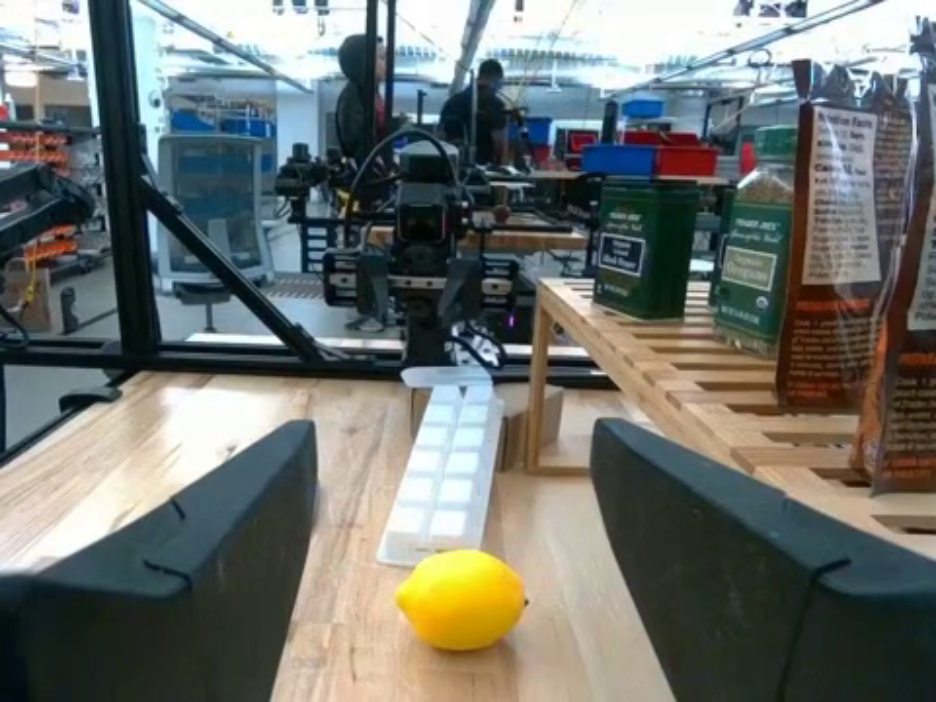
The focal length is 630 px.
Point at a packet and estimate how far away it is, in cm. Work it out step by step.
Location: (853, 168)
Edges: (835, 407), (854, 80)
Size in pixels = √((854 - 835)² + (407 - 80)²) = 328 px
Actual size ≈ 11.6 cm
Distance from the camera = focal length × actual size / size in pixels = 630 × 11.6 / 328 = 22.3 cm
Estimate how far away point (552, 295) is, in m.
0.459
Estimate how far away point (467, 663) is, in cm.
33.5
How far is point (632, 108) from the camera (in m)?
4.182
